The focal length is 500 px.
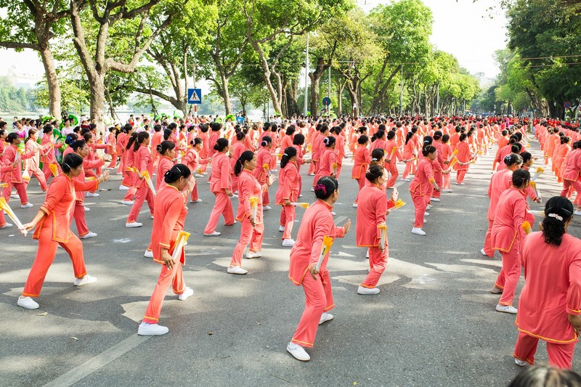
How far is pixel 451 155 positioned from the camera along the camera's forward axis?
42.6ft

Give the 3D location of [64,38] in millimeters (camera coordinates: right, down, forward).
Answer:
(-13028, -8979, 28812)

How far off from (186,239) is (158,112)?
29935 mm

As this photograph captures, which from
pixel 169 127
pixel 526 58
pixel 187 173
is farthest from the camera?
pixel 526 58

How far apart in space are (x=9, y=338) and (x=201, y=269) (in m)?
2.54

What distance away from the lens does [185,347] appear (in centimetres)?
452

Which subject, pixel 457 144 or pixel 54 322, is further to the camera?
pixel 457 144

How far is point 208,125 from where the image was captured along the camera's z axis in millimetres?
16625

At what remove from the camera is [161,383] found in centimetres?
391

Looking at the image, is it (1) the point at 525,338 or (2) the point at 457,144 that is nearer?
(1) the point at 525,338

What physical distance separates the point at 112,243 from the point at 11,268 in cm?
159

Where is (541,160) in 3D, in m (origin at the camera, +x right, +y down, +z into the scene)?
(11.60, -1.51, 23.06)

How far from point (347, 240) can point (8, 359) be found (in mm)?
5312

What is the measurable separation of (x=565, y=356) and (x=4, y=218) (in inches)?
371

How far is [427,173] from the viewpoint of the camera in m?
8.56

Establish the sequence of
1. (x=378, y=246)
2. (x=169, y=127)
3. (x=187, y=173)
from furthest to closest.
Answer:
(x=169, y=127) → (x=378, y=246) → (x=187, y=173)

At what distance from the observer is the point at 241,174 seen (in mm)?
6664

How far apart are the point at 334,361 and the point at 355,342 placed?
419mm

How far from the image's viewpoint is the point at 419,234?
8773 millimetres

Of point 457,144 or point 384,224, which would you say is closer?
point 384,224

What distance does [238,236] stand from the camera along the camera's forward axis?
336 inches

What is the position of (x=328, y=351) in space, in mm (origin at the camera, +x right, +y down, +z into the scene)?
(343, 1416, 4480)

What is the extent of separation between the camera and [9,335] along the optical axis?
4.75 m
